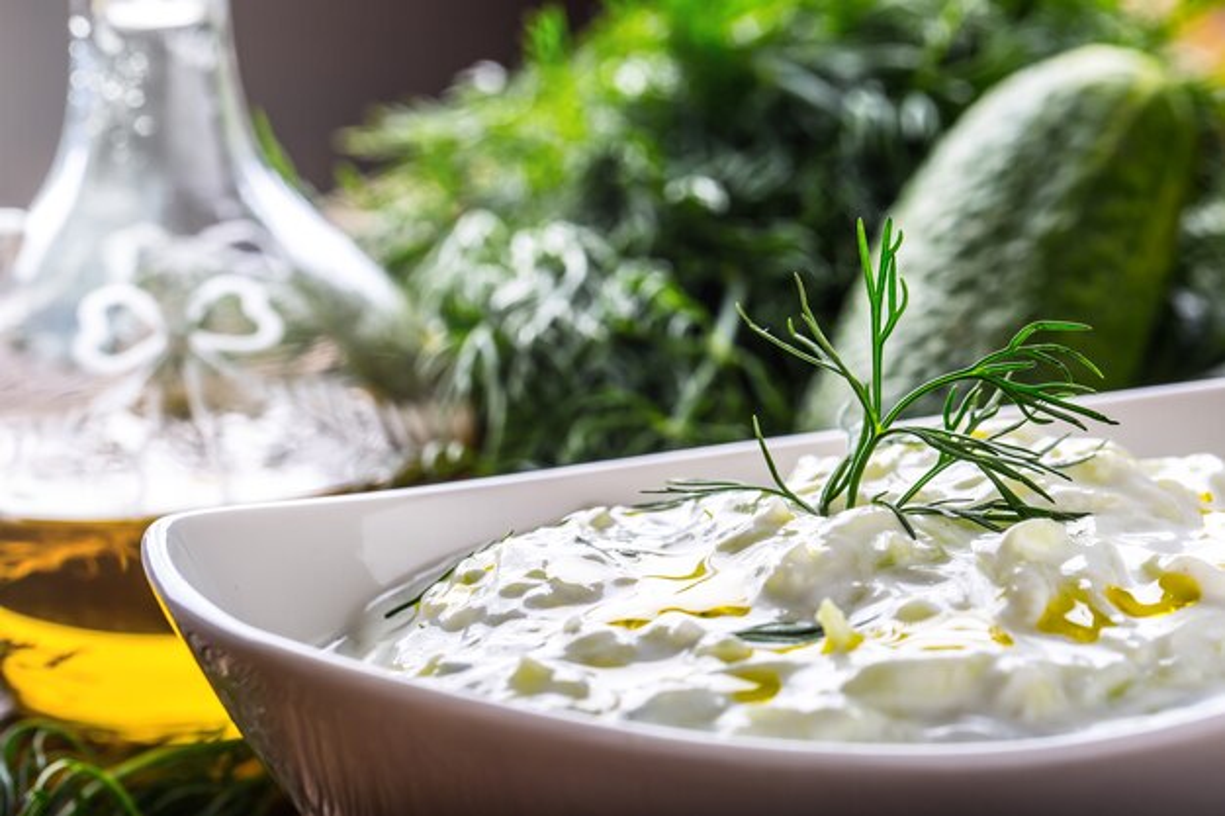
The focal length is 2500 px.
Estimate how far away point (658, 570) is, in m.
0.28
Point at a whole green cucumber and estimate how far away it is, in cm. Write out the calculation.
Pixel: (1036, 222)
Edge pixels: (809, 425), (1180, 85)
Apparent span = √((1180 − 809)² + (425 − 85)²) = 503 px
Real span ≈ 9.2 cm
Depth = focal length × real span / apparent span = 2500 × 9.2 / 503 = 45.7 cm
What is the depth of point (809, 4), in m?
0.54
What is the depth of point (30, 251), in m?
0.40
